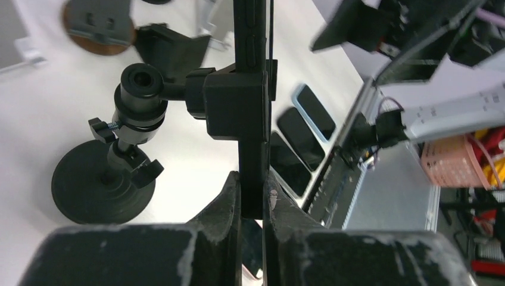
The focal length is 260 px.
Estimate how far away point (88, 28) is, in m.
0.33
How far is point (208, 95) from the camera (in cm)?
10.7
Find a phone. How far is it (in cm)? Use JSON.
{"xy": [292, 124], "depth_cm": 57.9}
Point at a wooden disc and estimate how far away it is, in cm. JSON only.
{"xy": [104, 50], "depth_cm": 36.9}
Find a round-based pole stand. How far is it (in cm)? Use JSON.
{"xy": [97, 196], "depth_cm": 31.2}
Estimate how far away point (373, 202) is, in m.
0.73
